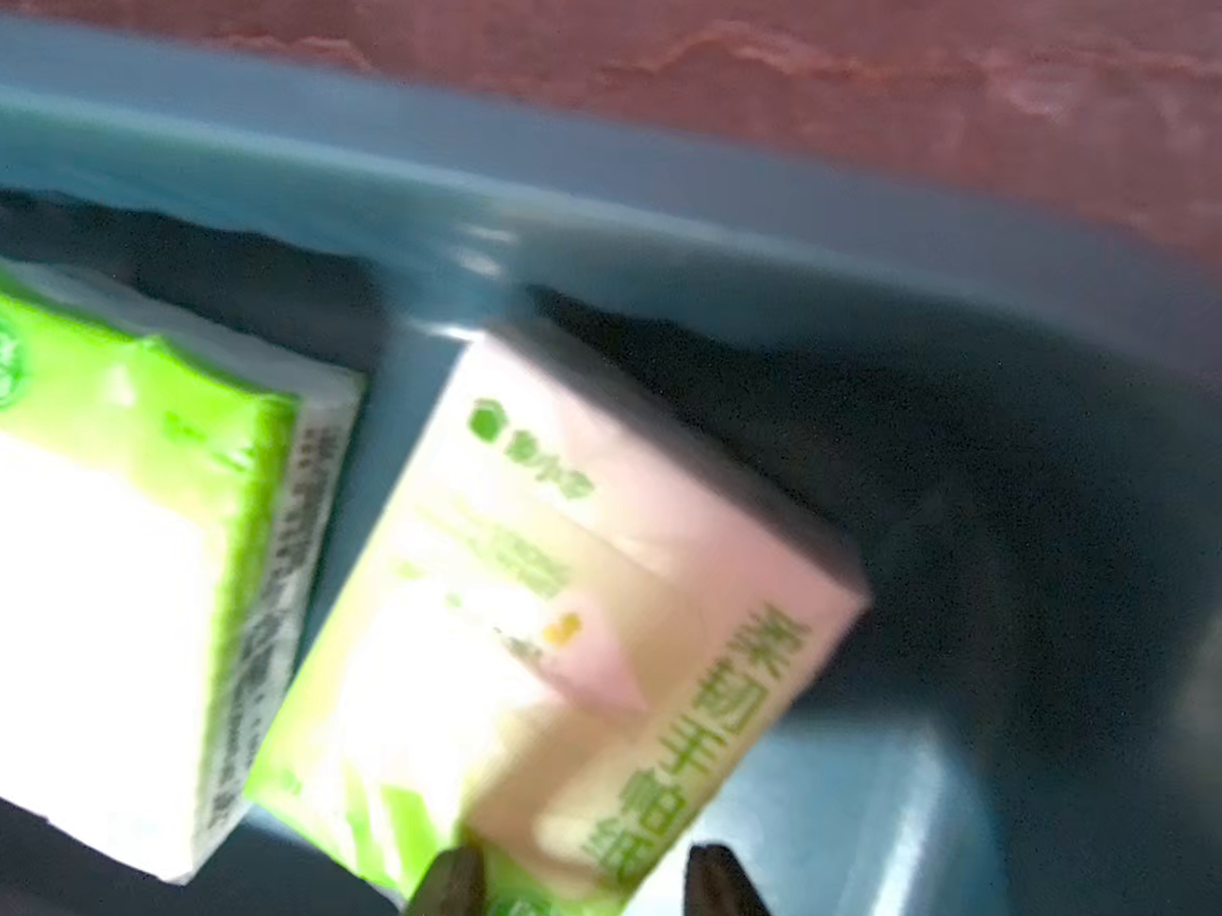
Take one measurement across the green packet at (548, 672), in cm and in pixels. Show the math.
Real size ~ 5.1 cm
Edge pixels: (370, 538), (711, 795)
Size in pixels = sqrt((711 - 370)**2 + (795 - 538)**2) = 427 px
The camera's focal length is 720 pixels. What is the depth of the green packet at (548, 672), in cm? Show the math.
Depth = focal length * real size / size in pixels = 720 * 5.1 / 427 = 8.6 cm
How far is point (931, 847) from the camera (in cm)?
10.8
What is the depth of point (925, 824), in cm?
10.9
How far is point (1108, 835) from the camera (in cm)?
7.9
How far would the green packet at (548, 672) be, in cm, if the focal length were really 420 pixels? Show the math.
Depth = focal length * real size / size in pixels = 420 * 5.1 / 427 = 5.0 cm
